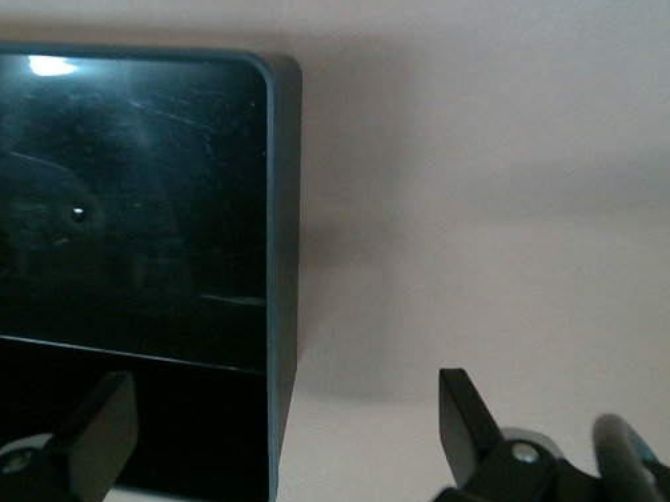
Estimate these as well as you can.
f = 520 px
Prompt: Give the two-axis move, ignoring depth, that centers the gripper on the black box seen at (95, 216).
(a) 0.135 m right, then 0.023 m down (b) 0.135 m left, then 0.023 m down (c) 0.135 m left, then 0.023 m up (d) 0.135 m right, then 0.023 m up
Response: (c) 0.135 m left, then 0.023 m up

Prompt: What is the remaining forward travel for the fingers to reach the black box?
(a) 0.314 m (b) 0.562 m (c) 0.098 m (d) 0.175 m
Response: (d) 0.175 m

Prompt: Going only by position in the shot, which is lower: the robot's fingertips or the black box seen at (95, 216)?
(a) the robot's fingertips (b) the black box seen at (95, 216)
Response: (a) the robot's fingertips

